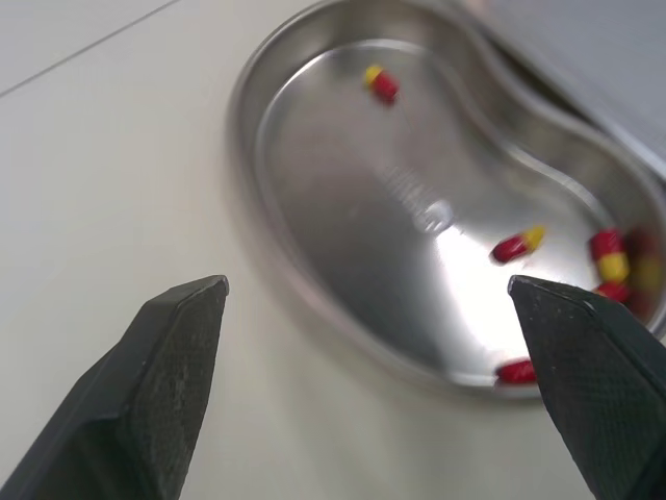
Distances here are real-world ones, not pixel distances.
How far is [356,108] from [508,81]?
0.064 meters

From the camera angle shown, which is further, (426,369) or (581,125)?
(581,125)

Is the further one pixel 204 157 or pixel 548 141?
pixel 204 157

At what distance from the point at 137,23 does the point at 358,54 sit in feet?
0.422

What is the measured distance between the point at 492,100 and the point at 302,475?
6.11 inches

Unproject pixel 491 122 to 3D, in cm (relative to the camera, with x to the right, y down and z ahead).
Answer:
(6.4, -5.3, 16.6)

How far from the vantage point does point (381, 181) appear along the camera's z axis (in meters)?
0.173

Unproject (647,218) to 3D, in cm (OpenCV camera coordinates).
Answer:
(10.6, -1.1, 13.8)

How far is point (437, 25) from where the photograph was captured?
17.8cm

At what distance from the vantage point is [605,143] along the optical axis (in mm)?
164

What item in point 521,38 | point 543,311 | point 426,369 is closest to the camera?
point 543,311

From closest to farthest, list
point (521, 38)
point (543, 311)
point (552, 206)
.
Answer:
point (543, 311)
point (552, 206)
point (521, 38)

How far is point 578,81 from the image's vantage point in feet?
0.585

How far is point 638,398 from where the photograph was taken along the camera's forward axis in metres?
0.060

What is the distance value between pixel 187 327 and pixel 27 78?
224 millimetres

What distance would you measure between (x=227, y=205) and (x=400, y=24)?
0.376ft

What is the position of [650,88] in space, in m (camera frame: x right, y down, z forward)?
(0.135, -0.070, 0.174)

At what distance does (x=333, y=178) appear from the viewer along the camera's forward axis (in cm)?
17.4

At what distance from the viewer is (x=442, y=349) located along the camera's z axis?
5.63 inches

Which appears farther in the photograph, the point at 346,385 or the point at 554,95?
the point at 554,95

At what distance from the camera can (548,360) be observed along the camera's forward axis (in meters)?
0.085

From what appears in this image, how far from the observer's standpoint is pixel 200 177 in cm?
17.9

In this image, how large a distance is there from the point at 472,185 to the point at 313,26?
10.1cm
